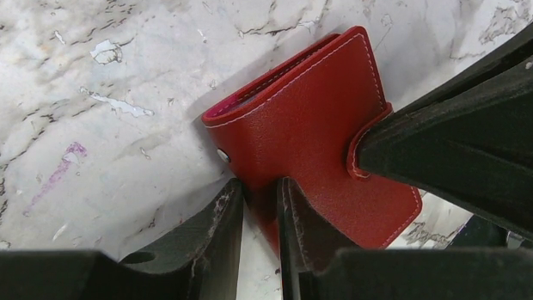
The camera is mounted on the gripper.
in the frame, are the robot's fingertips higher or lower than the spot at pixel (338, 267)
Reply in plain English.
In the frame, the robot's fingertips appear higher than the spot at pixel (338, 267).
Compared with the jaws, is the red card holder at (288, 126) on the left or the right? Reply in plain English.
The red card holder? right.
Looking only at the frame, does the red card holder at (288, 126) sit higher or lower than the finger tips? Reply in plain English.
The red card holder at (288, 126) is higher in the frame.
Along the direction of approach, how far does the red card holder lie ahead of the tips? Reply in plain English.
That'd be 1.3 cm.
